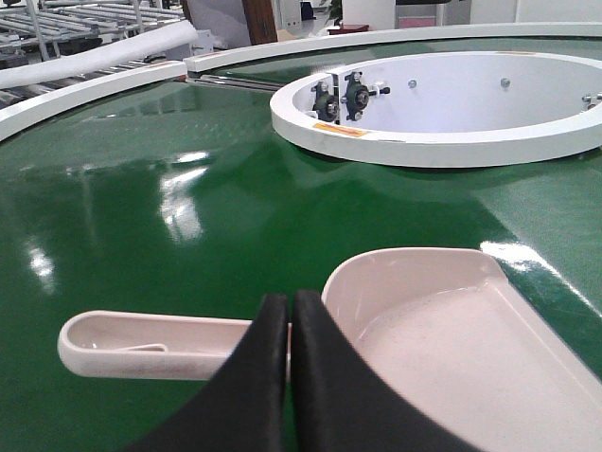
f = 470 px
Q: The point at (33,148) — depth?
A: 80cm.
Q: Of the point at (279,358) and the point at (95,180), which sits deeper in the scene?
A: The point at (95,180).
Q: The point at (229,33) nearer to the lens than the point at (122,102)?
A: No.
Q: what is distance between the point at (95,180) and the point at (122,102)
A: 50cm.
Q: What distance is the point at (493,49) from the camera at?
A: 130cm.
